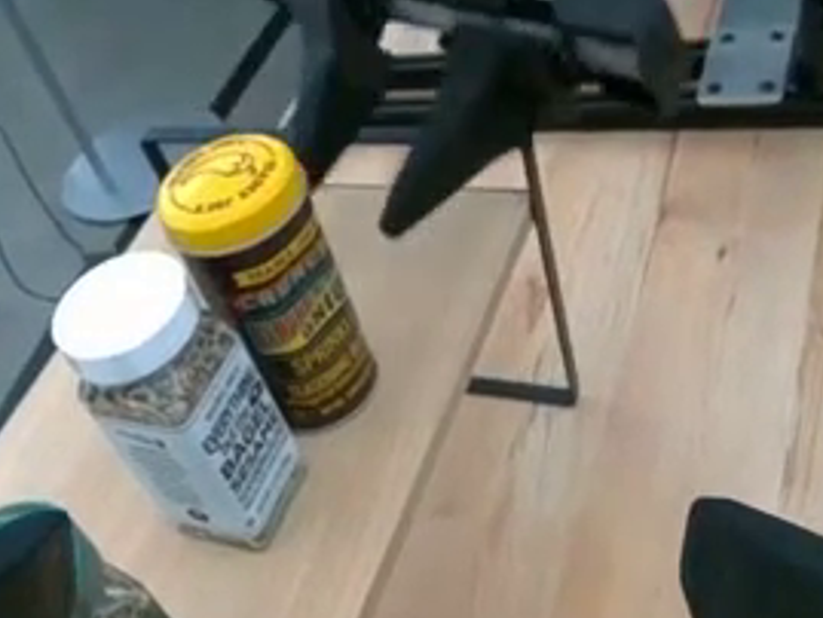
* **dist the jar at (175, 396) to the yellow lid at (237, 185):** 74 millimeters
* **lens-to-yellow lid distance:** 324 millimeters
* **width across the yellow lid:** 49 millimeters
